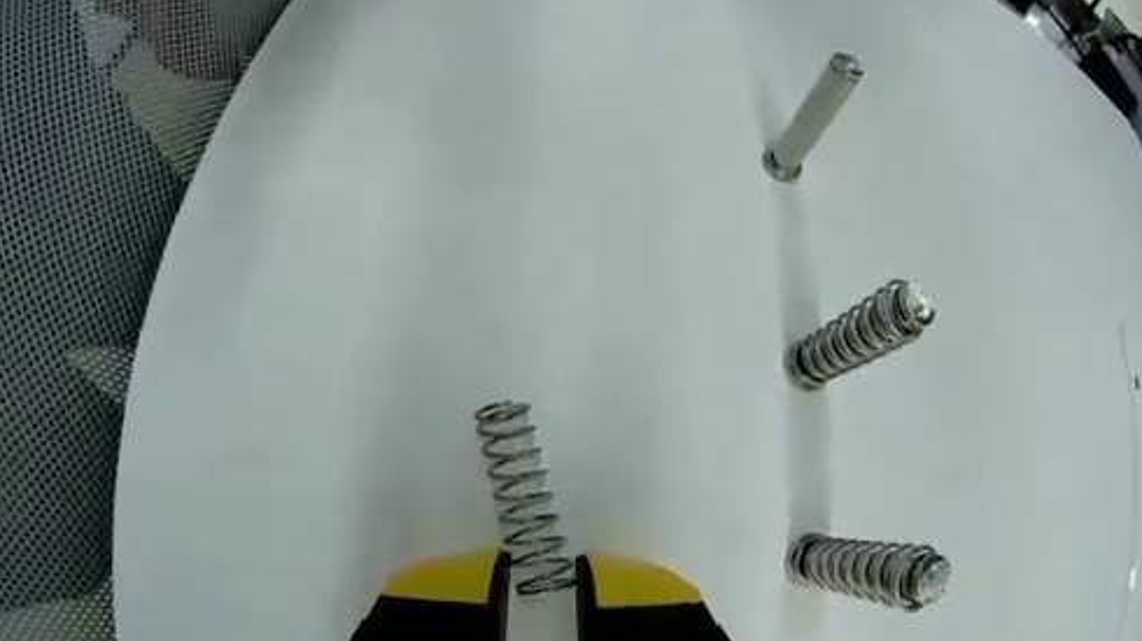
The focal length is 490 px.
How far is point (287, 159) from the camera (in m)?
0.17
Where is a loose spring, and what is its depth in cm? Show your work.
Position in the image: (525, 492)
Endpoints: (495, 506), (551, 489)
Size in the image = √((551 - 495)² + (506 - 489)²) = 59 px
True size ≈ 1.6 cm
Depth = focal length × true size / size in the image = 490 × 1.6 / 59 = 13.3 cm
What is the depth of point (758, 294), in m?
0.15
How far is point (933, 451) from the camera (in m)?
0.14
